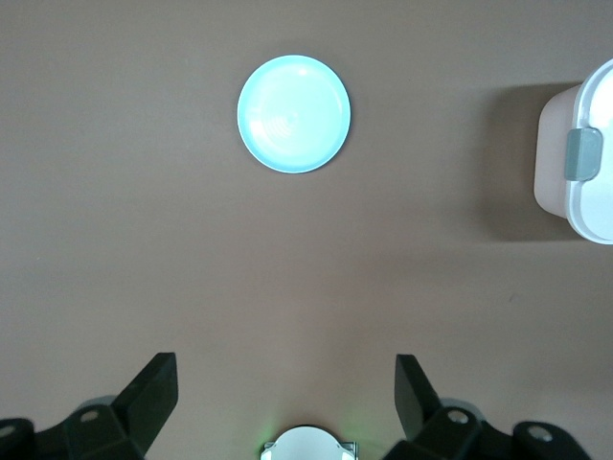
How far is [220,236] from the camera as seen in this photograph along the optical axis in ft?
2.188

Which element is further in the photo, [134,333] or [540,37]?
[134,333]

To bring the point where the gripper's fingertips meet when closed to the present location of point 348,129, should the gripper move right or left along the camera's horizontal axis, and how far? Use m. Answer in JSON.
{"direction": "right", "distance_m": 0.074}

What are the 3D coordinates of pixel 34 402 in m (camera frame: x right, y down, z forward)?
(-0.564, 0.344, 0.755)

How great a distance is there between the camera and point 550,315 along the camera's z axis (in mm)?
666

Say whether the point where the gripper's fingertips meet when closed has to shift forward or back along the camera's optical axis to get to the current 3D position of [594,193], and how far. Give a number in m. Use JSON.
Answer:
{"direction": "forward", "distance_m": 0.308}

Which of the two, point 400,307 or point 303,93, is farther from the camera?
point 400,307

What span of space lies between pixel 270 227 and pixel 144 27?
390 mm

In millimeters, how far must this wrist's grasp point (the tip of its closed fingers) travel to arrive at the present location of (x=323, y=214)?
497

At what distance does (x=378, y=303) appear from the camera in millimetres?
678

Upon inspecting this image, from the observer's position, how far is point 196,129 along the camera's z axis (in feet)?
2.076

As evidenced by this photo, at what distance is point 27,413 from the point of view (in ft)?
2.497

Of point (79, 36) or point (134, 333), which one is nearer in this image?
point (79, 36)

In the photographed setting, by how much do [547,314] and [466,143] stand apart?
346 mm

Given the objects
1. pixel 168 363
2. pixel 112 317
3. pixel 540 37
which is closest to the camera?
pixel 168 363

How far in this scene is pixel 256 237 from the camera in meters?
0.664

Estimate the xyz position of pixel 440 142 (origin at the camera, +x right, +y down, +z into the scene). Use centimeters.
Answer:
(21.8, -15.3, 61.7)

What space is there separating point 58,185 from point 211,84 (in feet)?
1.093

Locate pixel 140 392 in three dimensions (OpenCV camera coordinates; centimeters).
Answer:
(-5.5, 5.2, 12.0)

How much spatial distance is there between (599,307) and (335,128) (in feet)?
1.858

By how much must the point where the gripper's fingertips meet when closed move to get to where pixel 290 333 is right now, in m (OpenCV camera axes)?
(-0.025, 0.125, 0.533)

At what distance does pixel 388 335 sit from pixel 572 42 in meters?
0.567

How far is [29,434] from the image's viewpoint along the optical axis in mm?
103

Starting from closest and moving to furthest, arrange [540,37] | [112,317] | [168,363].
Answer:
[168,363]
[540,37]
[112,317]

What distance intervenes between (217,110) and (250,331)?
0.401 metres

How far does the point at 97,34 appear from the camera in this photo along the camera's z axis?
0.610 meters

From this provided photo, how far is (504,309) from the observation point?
26.30 inches
